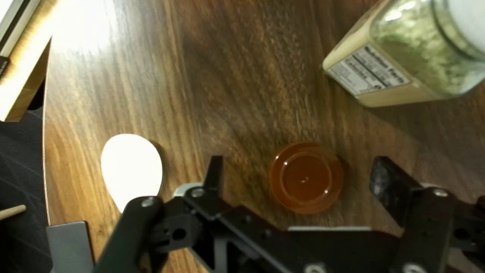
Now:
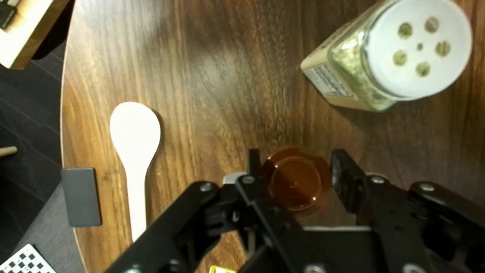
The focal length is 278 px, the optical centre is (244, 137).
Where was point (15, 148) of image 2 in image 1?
[24, 207]
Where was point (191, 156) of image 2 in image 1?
hidden
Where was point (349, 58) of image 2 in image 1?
[407, 27]
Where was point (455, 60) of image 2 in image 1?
out of view
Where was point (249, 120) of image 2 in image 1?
[268, 138]
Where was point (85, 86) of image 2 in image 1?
[70, 122]
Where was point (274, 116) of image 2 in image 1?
[298, 130]
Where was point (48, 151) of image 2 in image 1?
hidden
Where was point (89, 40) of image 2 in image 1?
[72, 68]
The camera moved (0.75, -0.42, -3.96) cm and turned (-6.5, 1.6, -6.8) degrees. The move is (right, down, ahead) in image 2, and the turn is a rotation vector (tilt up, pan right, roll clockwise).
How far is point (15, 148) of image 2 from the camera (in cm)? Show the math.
Match in image 1: (24, 207)
Lens distortion: small
With the camera's turn undone = (24, 207) rotated by (6.5, -1.6, 6.8) degrees = (10, 149)
Shift in x = 10 - 15 = -5 px, too small to triangulate
Depth: about 125.5 cm
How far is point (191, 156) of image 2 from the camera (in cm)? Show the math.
Match in image 1: hidden, so can't triangulate
Depth: about 22.2 cm
